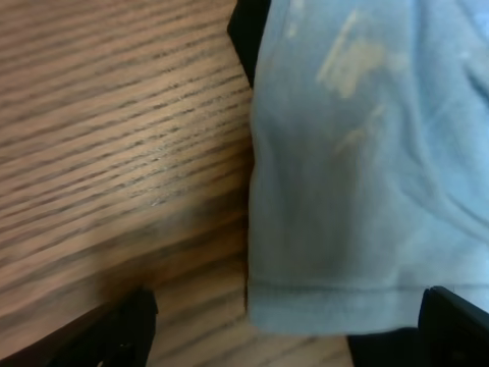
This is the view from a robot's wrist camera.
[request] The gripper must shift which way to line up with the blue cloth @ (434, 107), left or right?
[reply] My answer: right.
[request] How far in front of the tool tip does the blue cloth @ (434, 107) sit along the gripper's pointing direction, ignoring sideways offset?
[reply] It's 36 millimeters.
